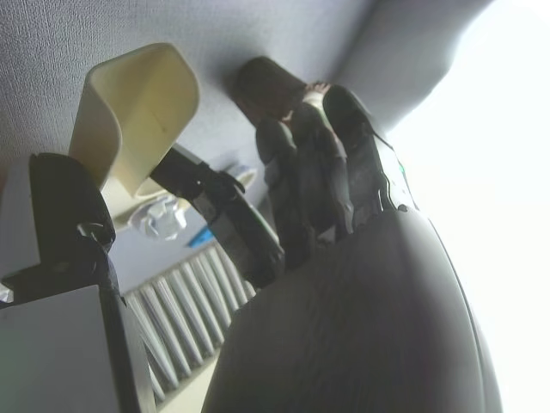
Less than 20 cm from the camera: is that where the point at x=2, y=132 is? Yes
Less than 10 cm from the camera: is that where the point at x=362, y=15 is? No
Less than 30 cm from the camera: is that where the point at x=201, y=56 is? Yes
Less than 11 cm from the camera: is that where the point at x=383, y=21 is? No
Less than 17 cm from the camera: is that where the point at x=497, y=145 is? No
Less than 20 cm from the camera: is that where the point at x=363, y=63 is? No
